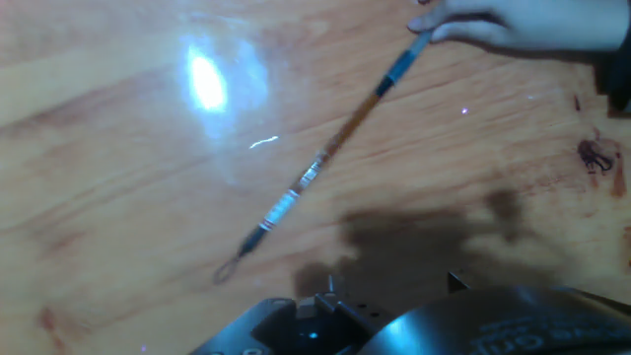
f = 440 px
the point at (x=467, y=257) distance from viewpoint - 36.3 cm
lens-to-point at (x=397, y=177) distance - 35.3 cm
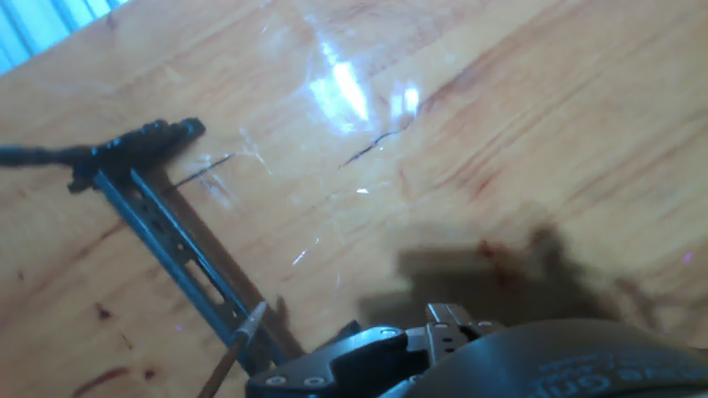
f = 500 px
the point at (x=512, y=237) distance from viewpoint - 47.1 cm
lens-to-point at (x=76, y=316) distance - 48.6 cm
